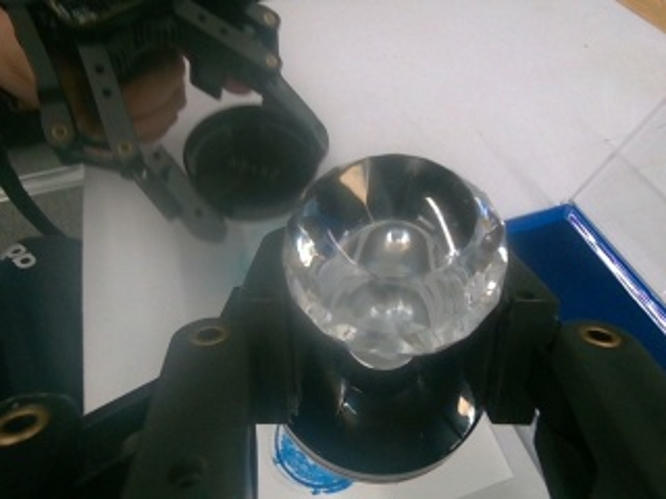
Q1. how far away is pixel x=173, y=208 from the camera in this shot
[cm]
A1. Estimated at 17.3 centimeters.

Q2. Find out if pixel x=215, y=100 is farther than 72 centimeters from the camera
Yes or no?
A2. no

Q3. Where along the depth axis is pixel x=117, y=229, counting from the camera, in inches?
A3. I'd say 10.3 inches.

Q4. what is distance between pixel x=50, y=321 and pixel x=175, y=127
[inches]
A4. Straight line: 5.8 inches.

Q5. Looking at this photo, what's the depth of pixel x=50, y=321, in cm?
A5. I'd estimate 25.6 centimeters.

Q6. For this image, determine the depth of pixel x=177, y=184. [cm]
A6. Around 17.1 centimeters.

